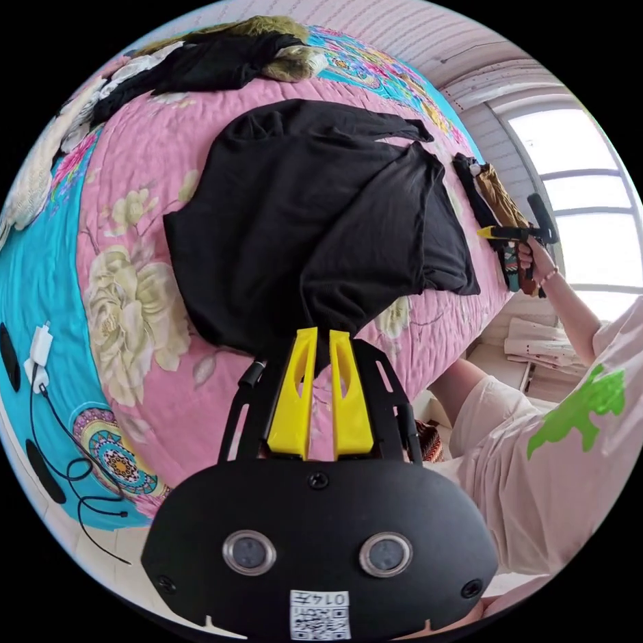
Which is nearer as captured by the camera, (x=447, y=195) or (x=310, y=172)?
(x=310, y=172)

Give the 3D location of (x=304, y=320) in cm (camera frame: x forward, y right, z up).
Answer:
(25.8, -2.4, 0.2)

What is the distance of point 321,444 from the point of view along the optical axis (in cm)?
29.6

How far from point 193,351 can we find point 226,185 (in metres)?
0.242

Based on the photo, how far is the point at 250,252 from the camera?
0.249 metres

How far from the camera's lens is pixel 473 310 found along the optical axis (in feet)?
1.886

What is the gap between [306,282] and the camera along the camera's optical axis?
267 millimetres

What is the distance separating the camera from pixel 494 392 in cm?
44.2

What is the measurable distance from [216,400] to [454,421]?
73.9cm

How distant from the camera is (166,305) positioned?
0.211 meters

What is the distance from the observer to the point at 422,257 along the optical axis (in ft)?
1.222

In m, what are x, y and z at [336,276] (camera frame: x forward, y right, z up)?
(0.289, 0.023, 0.068)

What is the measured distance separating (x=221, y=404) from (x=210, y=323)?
11.6 cm

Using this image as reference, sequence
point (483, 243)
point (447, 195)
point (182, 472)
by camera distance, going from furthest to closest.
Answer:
point (483, 243) → point (447, 195) → point (182, 472)

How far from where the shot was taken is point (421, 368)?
1.427 ft

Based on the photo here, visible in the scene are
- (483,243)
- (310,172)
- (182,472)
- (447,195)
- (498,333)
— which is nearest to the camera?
(182,472)

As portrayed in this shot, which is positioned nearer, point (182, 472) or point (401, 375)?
point (182, 472)

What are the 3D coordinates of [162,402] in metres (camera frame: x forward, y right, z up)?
(0.191, -0.215, -0.106)

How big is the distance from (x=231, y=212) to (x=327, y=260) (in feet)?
0.527

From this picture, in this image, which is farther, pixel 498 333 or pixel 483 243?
pixel 498 333

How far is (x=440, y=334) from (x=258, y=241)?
48.7 cm

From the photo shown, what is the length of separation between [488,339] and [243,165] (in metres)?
2.933

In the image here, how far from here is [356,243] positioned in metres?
0.312
